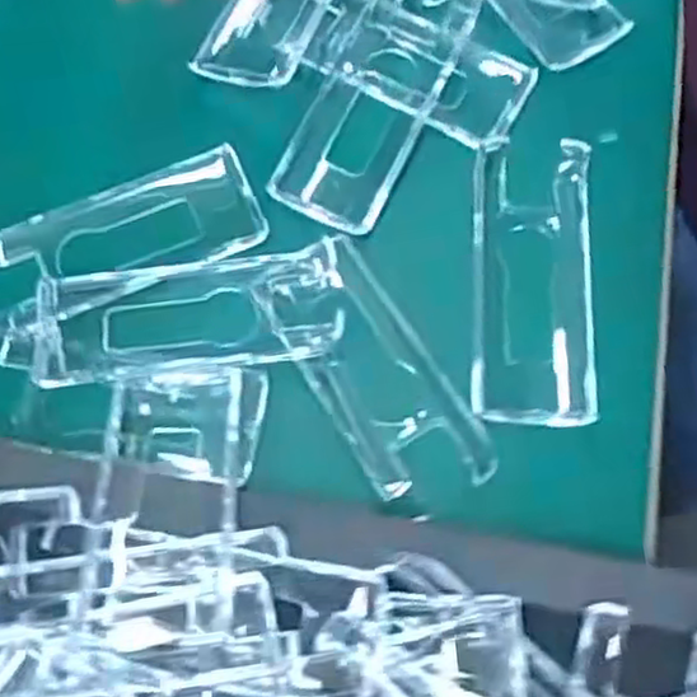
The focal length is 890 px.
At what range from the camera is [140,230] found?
1.143ft

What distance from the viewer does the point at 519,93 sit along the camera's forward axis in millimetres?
363

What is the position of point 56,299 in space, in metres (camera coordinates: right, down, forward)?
(-0.108, -0.018, 0.325)

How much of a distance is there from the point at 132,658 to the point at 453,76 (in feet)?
0.816

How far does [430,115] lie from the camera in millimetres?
355

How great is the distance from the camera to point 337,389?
0.321 meters

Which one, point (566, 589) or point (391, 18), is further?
point (391, 18)

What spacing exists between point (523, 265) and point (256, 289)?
0.336 feet

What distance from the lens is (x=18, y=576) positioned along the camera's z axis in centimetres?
28.2

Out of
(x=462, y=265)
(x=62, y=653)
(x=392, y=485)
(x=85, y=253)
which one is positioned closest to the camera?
(x=62, y=653)

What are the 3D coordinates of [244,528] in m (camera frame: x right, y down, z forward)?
(-0.033, 0.058, 0.284)

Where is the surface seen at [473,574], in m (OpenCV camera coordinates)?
(0.040, 0.073, 0.286)

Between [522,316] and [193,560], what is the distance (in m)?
0.148

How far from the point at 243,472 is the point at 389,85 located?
0.167m

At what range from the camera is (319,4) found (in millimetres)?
376

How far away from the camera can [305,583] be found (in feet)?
0.924

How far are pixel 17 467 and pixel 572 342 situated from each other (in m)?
0.200

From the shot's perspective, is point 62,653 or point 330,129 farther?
point 330,129

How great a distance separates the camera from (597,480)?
1.230ft

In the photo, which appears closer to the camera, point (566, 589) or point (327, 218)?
point (566, 589)

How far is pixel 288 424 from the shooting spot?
0.319m

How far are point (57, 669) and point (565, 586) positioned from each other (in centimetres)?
15.9

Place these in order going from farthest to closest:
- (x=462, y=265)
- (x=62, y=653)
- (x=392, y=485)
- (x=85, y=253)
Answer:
(x=462, y=265) → (x=85, y=253) → (x=392, y=485) → (x=62, y=653)
